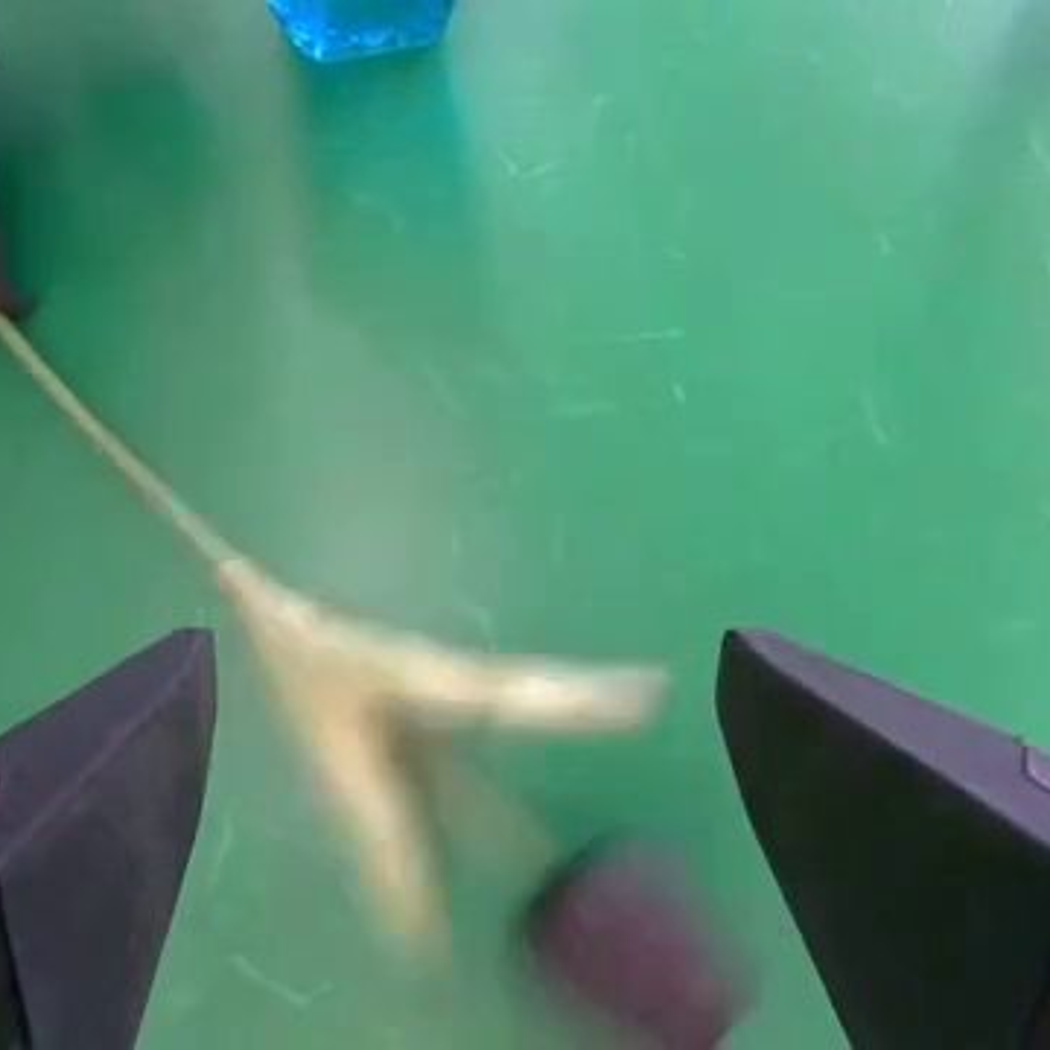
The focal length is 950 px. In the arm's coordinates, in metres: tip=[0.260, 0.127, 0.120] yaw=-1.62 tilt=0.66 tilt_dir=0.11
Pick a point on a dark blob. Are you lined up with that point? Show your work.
Dark blob: pixel (622, 934)
Going straight down, the gripper lands at: (507, 744)
Error right in the picture ≈ 0.024 m
Error up in the picture ≈ -0.043 m
Picture right, in the arm's axes = (cos(yaw), sin(yaw)) = (cos(-1.62), sin(-1.62)) = (-0.049, -0.999)
Picture up, in the arm's axes = (-sin(yaw), cos(yaw)) = (0.999, -0.049)
Move = error right × picture right + error up × picture up = 0.024 × (-0.049, -0.999) + (-0.043) × (0.999, -0.049) = (-0.044, -0.022) m
Goal = tip + move = (0.260, 0.127) + (-0.044, -0.022) = (0.216, 0.105) m
Length of the move = √((-0.044)² + (-0.022)²) = 0.049 m
Lined up (within 0.02 m)? 0.049 ≥ 0.02, so no
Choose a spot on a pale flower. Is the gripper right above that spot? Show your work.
Pale flower: pixel (406, 701)
Going straight down, the gripper lands at: (507, 744)
Error right in the picture ≈ -0.025 m
Error up in the picture ≈ 0.010 m
Picture right, in the arm's axes = (cos(yaw), sin(yaw)) = (cos(-1.62), sin(-1.62)) = (-0.049, -0.999)
Picture up, in the arm's axes = (-sin(yaw), cos(yaw)) = (0.999, -0.049)
Move = error right × picture right + error up × picture up = -0.025 × (-0.049, -0.999) + 0.010 × (0.999, -0.049) = (0.011, 0.024) m
Goal = tip + move = (0.260, 0.127) + (0.011, 0.024) = (0.271, 0.151) m
Length of the move = √(0.011² + 0.024²) = 0.026 m
Lined up (within 0.02 m)? 0.026 ≥ 0.02, so no
